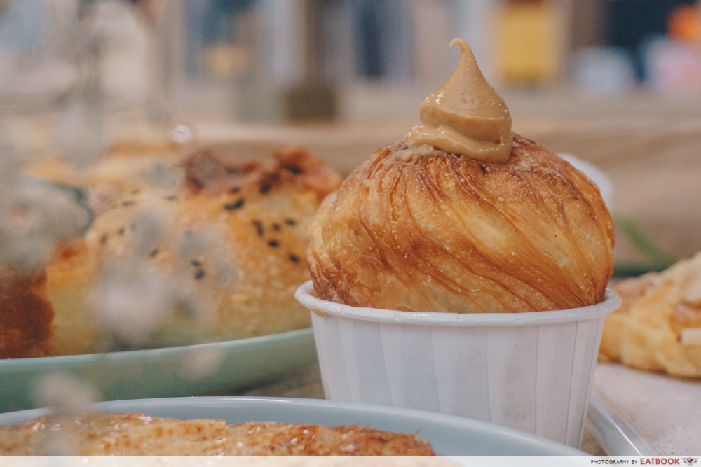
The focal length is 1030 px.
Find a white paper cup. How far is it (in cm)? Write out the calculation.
Location: (463, 362)
Endpoints: (317, 345), (592, 373)
Size in the image = √((592 - 317)² + (373 - 345)²) = 276 px
Real size ≈ 6.2 cm
Distance from the camera = focal length · real size / size in the image = 1030 · 6.2 / 276 = 23.1 cm
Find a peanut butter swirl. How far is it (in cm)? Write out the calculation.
Location: (465, 115)
Endpoints: (451, 41), (481, 160)
Size in the image = √((481 - 451)² + (160 - 41)²) = 123 px
Real size ≈ 2.9 cm
Distance from the camera = focal length · real size / size in the image = 1030 · 2.9 / 123 = 24.3 cm
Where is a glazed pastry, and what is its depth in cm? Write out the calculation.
Location: (463, 216)
Endpoints: (313, 222), (608, 214)
Size in the image = √((608 - 313)² + (222 - 214)²) = 295 px
Real size ≈ 6.7 cm
Distance from the camera = focal length · real size / size in the image = 1030 · 6.7 / 295 = 23.4 cm
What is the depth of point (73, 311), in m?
0.244
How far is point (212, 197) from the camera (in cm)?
29.8
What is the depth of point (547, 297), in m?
0.229
